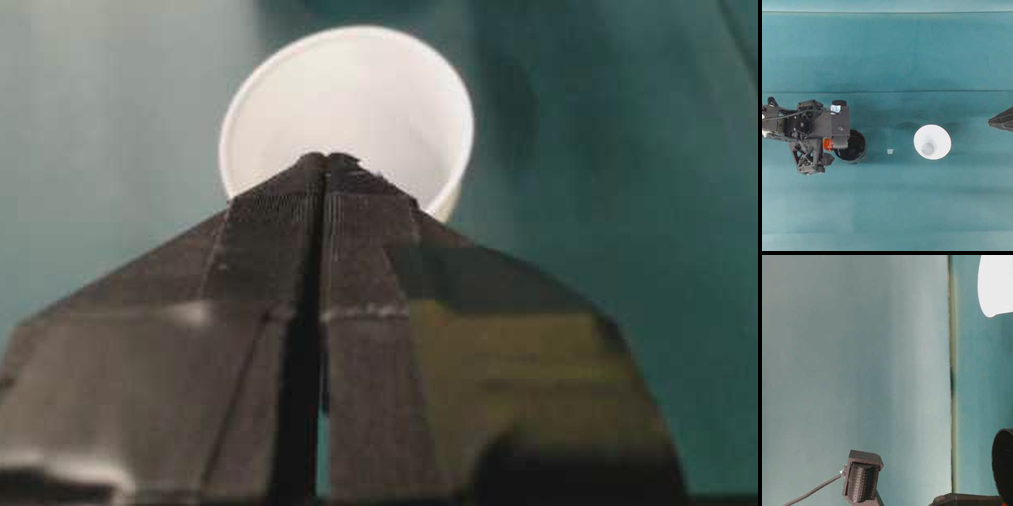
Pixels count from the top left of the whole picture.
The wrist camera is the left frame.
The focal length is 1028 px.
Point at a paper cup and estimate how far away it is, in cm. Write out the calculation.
Position in the image: (374, 101)
Endpoints: (230, 104), (473, 130)
Apparent size = sqrt((473 - 230)^2 + (130 - 104)^2) = 244 px
Real size: about 7.8 cm
Depth = focal length * real size / apparent size = 1028 * 7.8 / 244 = 32.9 cm
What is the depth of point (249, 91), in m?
0.329
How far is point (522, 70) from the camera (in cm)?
39.8
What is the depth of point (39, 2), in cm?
45.9
